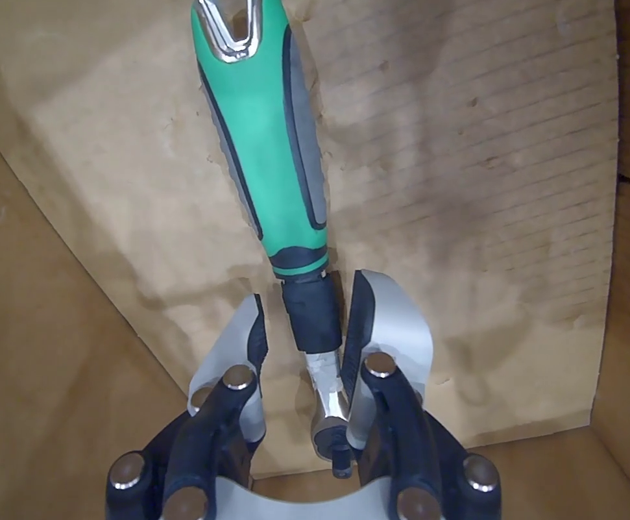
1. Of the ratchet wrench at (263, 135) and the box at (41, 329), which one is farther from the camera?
box
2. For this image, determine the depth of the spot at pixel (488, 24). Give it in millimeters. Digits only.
96
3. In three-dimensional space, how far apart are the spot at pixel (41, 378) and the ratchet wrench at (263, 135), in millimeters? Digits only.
126
